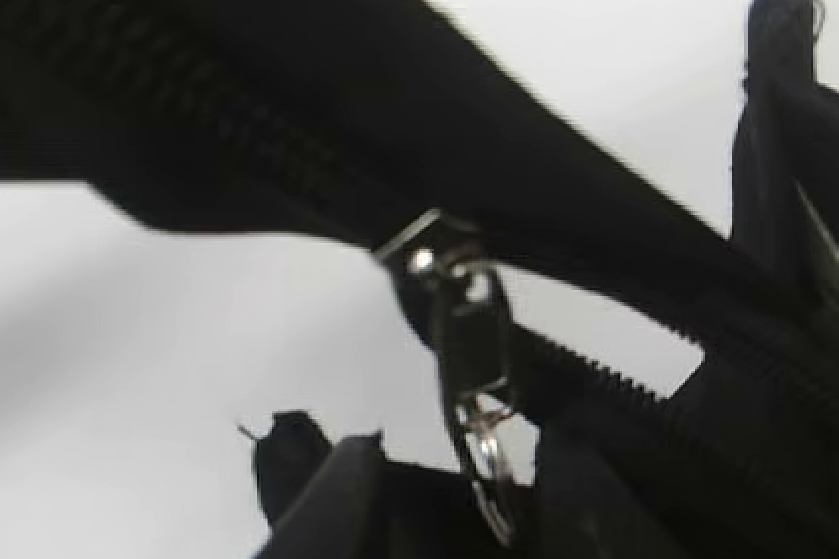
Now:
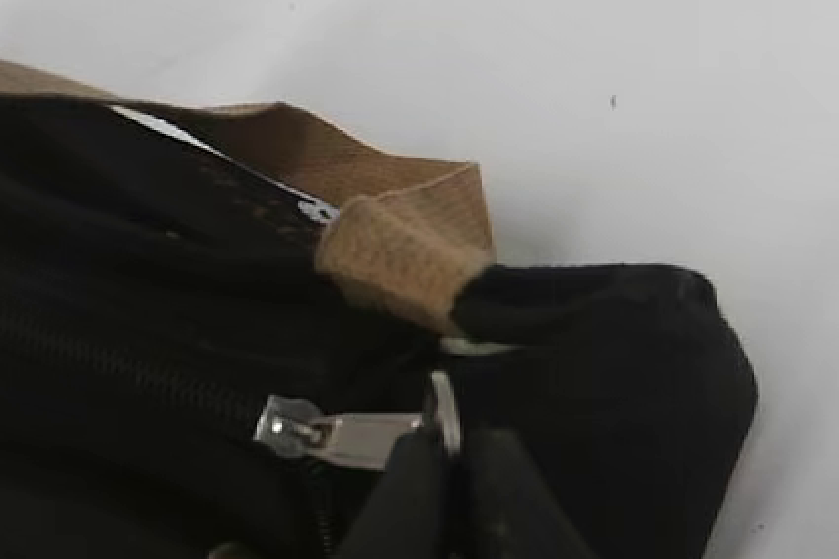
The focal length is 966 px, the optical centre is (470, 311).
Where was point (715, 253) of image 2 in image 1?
out of view
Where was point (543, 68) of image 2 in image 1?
out of view
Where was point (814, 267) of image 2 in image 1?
out of view
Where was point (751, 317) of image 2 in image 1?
out of view
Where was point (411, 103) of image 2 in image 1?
out of view
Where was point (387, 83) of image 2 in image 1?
out of view
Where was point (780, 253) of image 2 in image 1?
out of view
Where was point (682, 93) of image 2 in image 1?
out of view
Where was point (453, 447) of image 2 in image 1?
on the gripper
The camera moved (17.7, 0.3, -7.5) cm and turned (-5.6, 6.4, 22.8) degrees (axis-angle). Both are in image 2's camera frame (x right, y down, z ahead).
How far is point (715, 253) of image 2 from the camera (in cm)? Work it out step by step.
Match in image 1: out of view, so can't triangulate
Depth by eye ≈ 32.4 cm
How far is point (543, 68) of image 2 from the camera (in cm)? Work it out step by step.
Match in image 1: out of view, so can't triangulate
Depth by eye ≈ 35.3 cm
